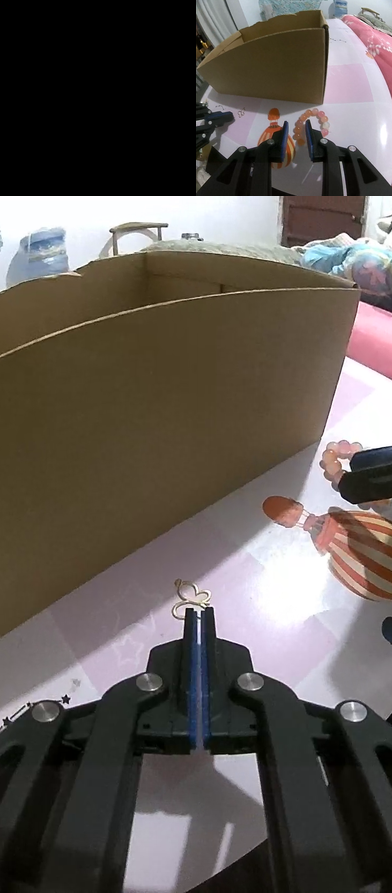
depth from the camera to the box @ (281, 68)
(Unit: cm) 9.4 centimeters
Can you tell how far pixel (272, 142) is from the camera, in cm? 7.4 centimeters
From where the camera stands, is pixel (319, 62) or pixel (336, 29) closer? pixel (319, 62)
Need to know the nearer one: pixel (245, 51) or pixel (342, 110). pixel (245, 51)
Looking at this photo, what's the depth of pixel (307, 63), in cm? 8.2 centimeters
